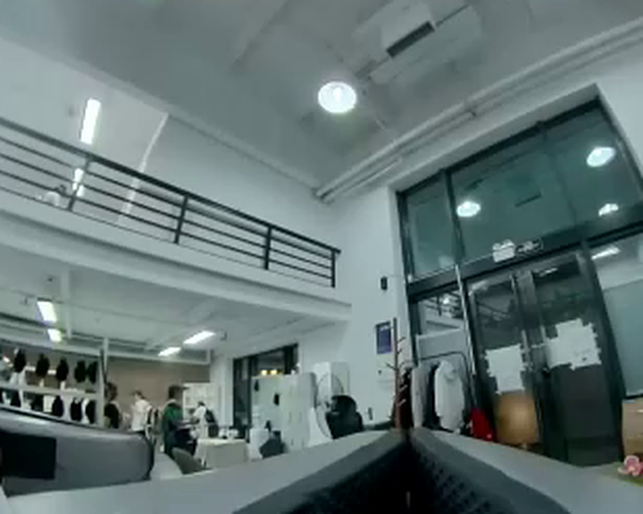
Prompt: Need the farther of the point at (612, 188) and the point at (244, 248) from the camera.
Response: The point at (244, 248)

Prompt: What's the camera's distance to the point at (167, 150), in feet?
Response: 15.6ft

Prompt: Which has the larger depth value, the point at (354, 78) or the point at (608, 446)?
Response: The point at (354, 78)

